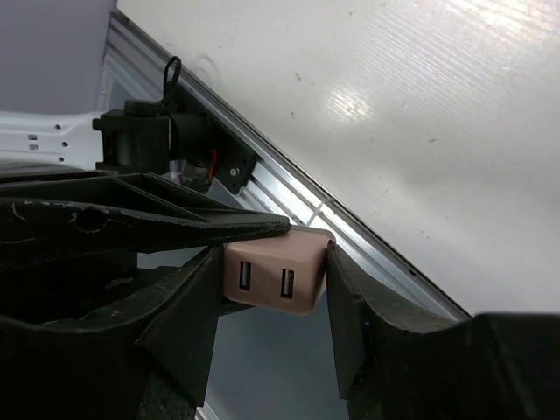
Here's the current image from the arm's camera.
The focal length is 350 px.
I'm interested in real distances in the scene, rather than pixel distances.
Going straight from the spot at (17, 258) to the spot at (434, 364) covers 11 centimeters.
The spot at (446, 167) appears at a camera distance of 31 centimeters.
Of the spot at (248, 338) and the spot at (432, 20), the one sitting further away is the spot at (248, 338).
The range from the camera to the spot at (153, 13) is 52 centimeters.
